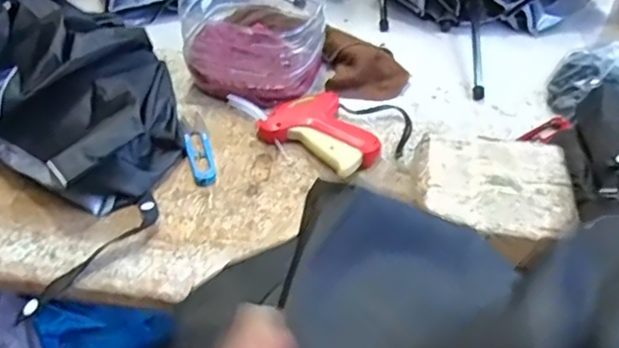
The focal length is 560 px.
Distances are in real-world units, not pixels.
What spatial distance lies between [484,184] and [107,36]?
406mm

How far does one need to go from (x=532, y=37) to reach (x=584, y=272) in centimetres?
69.6

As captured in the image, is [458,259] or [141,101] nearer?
[458,259]

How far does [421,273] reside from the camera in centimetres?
24.0

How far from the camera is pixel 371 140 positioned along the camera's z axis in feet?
1.914

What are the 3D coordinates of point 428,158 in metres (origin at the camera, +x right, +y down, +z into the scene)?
(0.112, -0.015, 0.528)

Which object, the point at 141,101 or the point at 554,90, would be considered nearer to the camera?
the point at 141,101

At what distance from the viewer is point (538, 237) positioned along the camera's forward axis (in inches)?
18.08

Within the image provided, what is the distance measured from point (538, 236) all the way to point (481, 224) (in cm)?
4.6

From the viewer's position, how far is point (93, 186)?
53.3 centimetres

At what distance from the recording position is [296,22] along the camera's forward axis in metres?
0.730

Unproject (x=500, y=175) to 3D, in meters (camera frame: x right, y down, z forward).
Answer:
(0.172, 0.001, 0.506)

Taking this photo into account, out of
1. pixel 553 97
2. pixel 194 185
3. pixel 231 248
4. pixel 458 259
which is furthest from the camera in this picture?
pixel 553 97

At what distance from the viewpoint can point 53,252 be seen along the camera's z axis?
0.503 m

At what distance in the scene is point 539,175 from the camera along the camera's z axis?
506 mm

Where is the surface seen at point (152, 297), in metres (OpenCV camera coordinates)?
(-0.131, 0.103, 0.468)

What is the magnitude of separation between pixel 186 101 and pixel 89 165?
19.9 cm

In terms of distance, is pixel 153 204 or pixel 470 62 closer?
pixel 153 204

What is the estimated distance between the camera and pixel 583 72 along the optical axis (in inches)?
26.14

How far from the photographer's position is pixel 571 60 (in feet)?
2.228

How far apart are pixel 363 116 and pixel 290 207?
6.45 inches

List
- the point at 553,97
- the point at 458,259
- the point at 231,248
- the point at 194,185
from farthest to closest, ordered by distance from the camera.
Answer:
the point at 553,97
the point at 194,185
the point at 231,248
the point at 458,259

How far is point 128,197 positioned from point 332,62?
31.3 centimetres
